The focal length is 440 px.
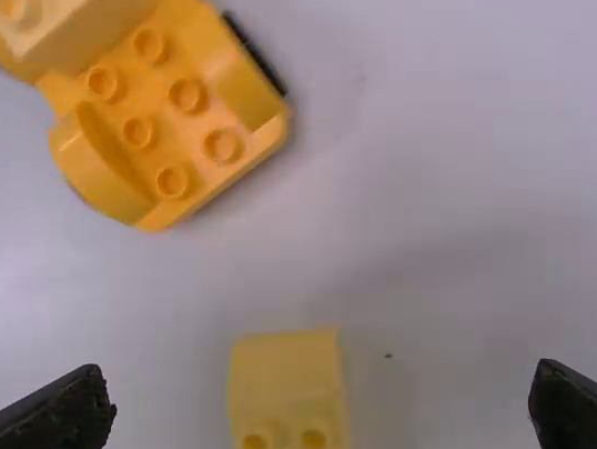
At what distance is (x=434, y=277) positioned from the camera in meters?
0.13

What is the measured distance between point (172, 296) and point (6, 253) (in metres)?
0.06

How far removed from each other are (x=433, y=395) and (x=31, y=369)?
134 millimetres

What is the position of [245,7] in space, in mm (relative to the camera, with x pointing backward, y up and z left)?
(-129, 64, 16)

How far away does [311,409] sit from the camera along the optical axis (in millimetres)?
114

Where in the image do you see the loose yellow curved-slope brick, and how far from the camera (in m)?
[285,395], 0.115 m

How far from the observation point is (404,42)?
124 mm

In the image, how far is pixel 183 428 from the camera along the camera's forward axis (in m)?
0.14

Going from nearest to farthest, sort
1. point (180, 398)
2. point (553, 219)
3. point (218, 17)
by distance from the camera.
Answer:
1. point (218, 17)
2. point (553, 219)
3. point (180, 398)

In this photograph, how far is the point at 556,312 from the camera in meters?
0.12

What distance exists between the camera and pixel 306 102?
129mm

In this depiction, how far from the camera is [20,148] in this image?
144 mm

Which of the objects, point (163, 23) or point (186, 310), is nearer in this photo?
point (163, 23)

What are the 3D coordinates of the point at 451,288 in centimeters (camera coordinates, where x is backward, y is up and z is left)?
(-12.7, -1.9, -4.5)

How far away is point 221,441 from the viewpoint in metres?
0.14

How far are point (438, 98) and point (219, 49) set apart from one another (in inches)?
2.48

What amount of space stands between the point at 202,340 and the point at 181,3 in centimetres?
9.7

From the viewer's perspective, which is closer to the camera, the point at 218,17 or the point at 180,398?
the point at 218,17
